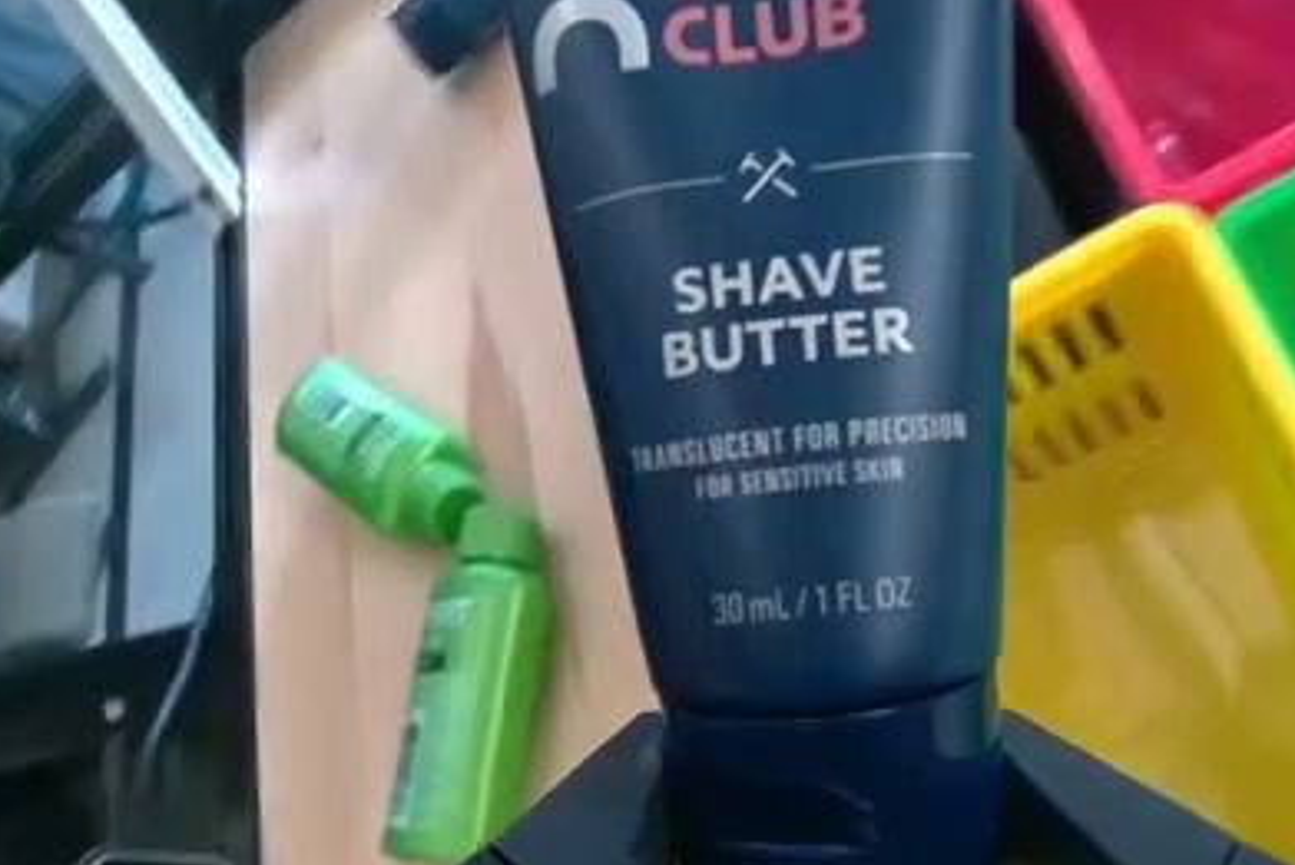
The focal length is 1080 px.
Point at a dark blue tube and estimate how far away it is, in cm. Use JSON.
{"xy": [770, 101], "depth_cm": 7.5}
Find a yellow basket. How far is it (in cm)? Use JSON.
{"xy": [1227, 657], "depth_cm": 20.6}
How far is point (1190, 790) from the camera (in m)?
0.204
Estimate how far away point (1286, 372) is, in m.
0.160
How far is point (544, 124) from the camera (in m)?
0.080
